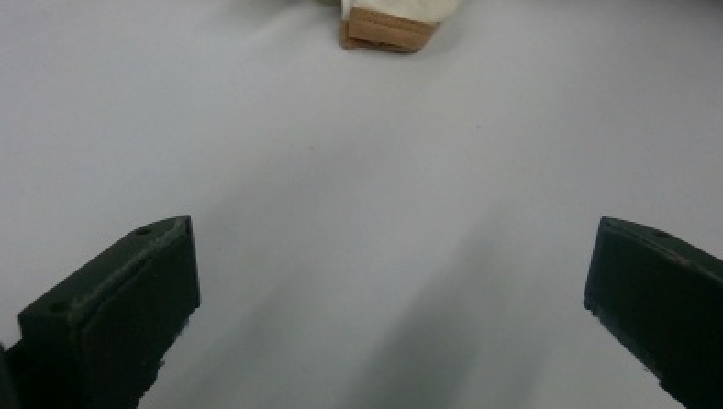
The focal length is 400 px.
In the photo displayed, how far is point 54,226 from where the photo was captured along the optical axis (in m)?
0.123

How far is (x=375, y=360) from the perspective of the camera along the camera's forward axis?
120mm

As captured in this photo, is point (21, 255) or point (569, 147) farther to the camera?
point (569, 147)

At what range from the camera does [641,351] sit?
0.072 metres

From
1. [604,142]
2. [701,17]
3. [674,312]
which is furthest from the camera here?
[701,17]

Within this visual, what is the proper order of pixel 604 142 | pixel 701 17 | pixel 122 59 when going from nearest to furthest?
pixel 122 59 → pixel 604 142 → pixel 701 17

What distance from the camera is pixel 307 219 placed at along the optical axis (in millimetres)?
140

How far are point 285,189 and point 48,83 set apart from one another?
0.331ft

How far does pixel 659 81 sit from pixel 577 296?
0.153m

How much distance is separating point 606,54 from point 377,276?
0.636ft

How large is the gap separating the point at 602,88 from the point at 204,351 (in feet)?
0.722

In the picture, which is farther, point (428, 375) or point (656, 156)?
point (656, 156)

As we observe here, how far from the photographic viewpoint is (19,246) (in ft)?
0.387

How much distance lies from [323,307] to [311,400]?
0.027 metres

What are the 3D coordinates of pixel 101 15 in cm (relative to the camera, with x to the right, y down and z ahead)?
(-11.4, -8.3, 17.2)

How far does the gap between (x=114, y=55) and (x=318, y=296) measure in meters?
0.131

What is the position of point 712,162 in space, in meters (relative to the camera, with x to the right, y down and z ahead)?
(0.169, -0.020, 0.193)

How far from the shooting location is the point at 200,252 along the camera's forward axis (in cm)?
12.7

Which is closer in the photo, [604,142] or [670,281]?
[670,281]

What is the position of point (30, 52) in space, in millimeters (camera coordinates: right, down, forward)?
(-131, -60, 155)

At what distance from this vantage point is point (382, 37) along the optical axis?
7.29 inches

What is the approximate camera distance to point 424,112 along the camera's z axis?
176 mm

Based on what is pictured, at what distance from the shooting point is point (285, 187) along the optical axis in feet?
0.473
